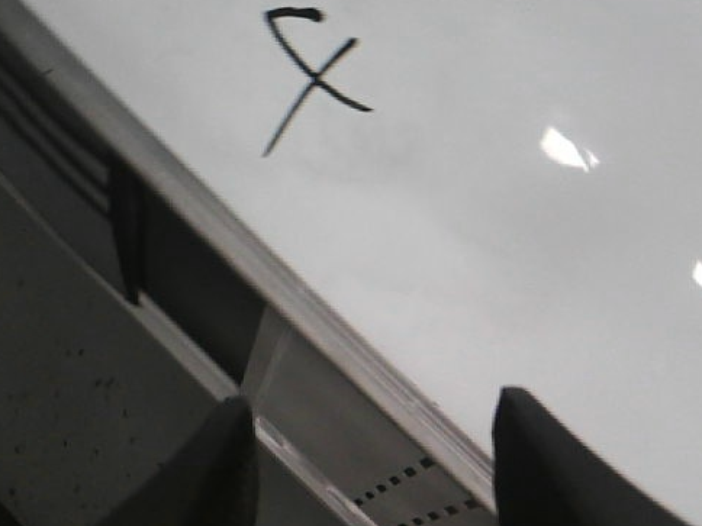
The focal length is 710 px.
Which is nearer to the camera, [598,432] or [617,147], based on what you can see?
[617,147]

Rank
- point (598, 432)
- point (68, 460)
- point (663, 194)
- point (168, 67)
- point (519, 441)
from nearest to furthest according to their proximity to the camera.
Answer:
point (519, 441)
point (663, 194)
point (598, 432)
point (168, 67)
point (68, 460)

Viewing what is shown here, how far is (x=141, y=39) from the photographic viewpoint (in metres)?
0.331

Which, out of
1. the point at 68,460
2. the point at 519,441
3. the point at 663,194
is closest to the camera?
the point at 519,441

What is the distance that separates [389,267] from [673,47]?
5.48 inches

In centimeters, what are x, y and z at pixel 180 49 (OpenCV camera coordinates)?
(-7.7, -9.6, 32.5)

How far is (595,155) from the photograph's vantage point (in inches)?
10.47

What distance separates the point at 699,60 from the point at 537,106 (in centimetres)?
5.7

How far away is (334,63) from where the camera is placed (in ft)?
0.979

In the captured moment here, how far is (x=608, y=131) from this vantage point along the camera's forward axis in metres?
0.262

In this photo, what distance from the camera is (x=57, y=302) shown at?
1.171 metres

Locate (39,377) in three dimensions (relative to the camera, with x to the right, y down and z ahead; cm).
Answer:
(-47.5, 17.5, 111.8)

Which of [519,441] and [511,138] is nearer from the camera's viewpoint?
[519,441]

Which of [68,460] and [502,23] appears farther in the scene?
[68,460]

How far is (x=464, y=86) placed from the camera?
27.9cm

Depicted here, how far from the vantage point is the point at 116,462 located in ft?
3.551

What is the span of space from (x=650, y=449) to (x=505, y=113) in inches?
5.76

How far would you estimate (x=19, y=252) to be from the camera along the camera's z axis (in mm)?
1190

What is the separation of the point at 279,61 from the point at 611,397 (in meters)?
0.198

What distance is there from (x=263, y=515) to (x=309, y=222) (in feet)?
2.860

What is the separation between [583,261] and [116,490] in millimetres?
958

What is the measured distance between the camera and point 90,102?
13.53 inches

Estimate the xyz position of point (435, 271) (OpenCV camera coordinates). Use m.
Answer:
(0.036, 0.004, 0.301)
